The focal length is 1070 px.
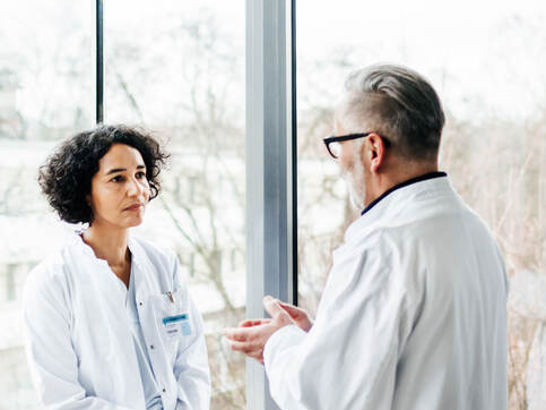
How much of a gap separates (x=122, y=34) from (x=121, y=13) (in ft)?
0.23

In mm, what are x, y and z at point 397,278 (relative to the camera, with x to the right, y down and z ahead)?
(233, 138, 2021)

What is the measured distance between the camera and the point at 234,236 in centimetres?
341

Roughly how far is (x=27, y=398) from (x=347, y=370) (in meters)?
1.44

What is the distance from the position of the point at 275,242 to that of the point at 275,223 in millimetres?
60

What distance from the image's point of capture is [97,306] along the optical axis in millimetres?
2645

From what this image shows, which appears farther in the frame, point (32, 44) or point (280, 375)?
point (32, 44)

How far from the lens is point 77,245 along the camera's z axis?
2.73 meters

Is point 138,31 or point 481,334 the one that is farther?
point 138,31

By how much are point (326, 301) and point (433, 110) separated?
1.43 ft

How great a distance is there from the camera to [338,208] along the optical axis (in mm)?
3316

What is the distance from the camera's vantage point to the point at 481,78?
3.17m

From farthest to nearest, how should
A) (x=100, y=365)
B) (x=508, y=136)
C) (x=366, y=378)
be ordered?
(x=508, y=136) > (x=100, y=365) > (x=366, y=378)

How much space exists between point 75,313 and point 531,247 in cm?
133

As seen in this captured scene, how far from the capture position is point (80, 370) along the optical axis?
2.62 m

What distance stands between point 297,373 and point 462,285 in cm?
36

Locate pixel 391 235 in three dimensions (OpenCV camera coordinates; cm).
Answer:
(22, 6, 204)

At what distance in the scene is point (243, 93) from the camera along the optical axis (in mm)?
3402

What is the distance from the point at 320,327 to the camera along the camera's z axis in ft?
6.76

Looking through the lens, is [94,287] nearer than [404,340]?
No

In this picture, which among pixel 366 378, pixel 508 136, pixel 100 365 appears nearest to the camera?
pixel 366 378

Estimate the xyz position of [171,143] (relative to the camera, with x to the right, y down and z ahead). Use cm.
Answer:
(-33, -20, 349)

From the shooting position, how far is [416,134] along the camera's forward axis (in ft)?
6.94
